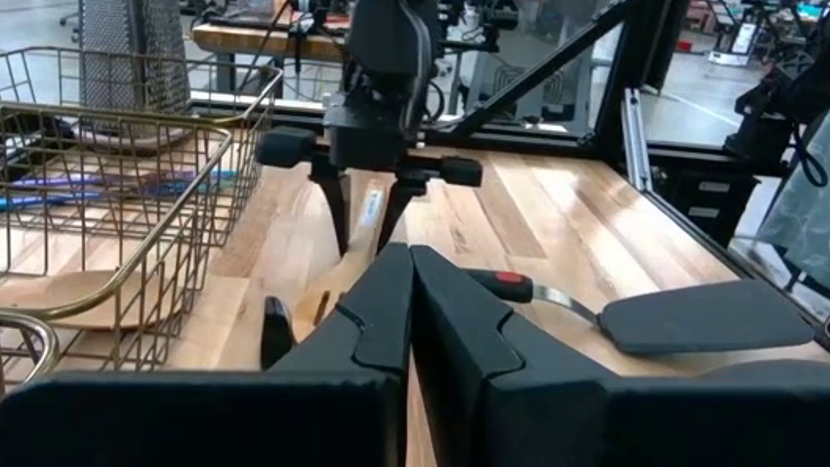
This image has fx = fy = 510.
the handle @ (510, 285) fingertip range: 31 centimeters.
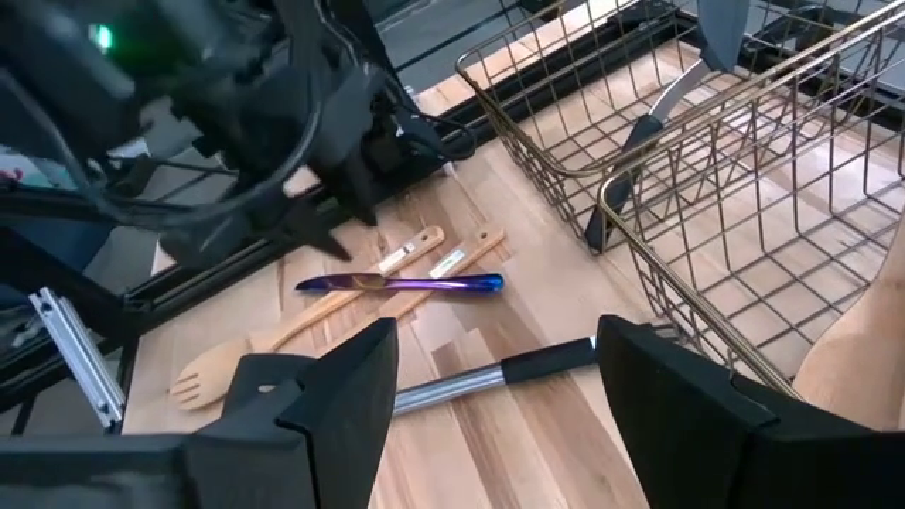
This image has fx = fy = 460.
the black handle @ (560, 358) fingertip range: 22 centimeters.
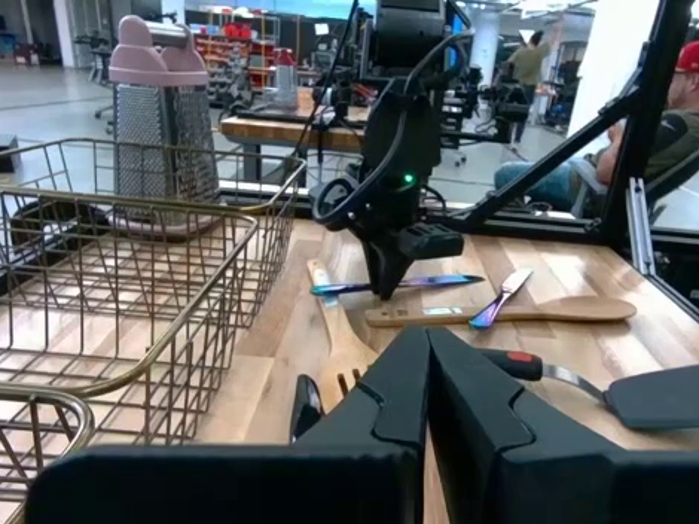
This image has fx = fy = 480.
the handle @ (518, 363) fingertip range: 30 centimeters.
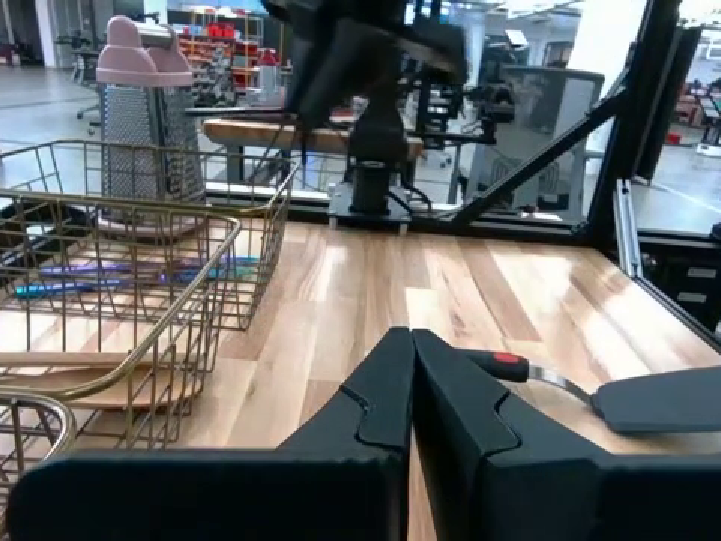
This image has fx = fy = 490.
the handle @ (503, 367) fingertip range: 29 centimeters.
